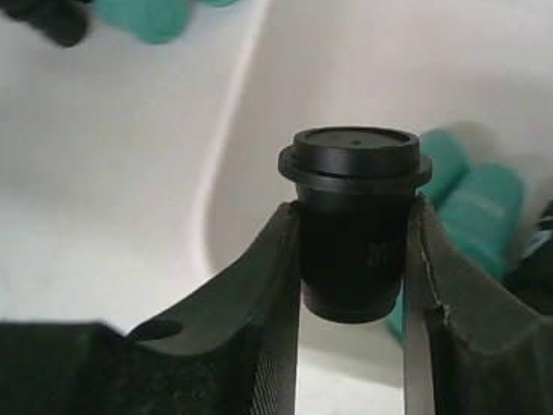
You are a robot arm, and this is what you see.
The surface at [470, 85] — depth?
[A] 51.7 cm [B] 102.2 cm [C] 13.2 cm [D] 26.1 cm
D
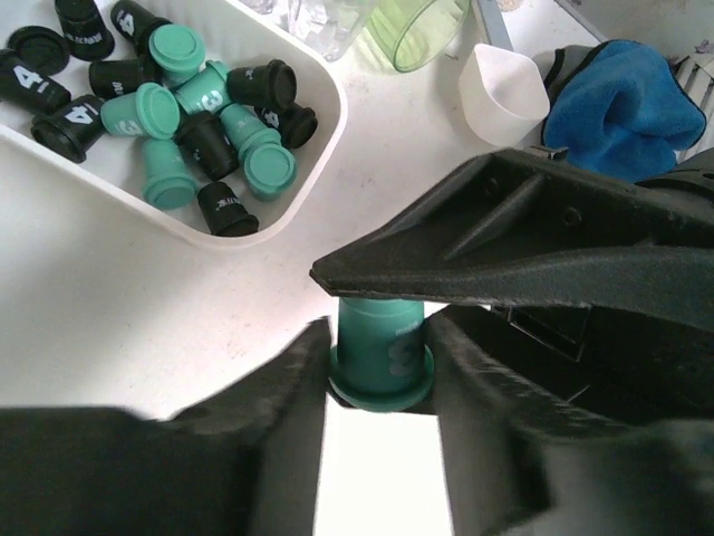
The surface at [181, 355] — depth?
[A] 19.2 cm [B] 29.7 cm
B
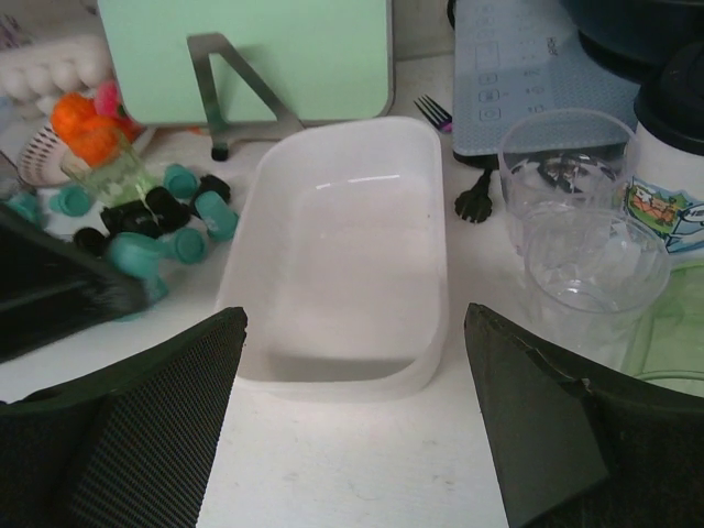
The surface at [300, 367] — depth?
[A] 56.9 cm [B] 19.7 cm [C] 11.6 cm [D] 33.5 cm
D
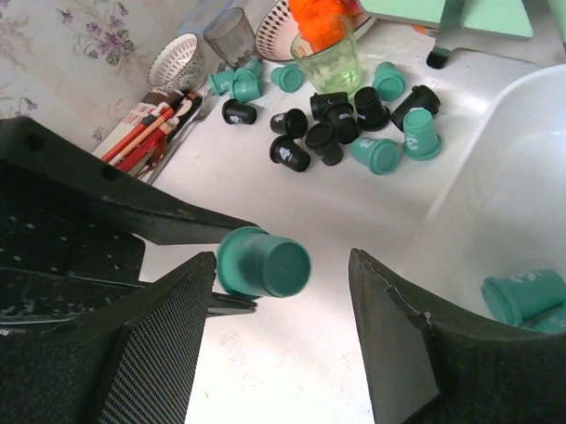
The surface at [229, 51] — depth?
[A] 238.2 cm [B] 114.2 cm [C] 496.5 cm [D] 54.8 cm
D
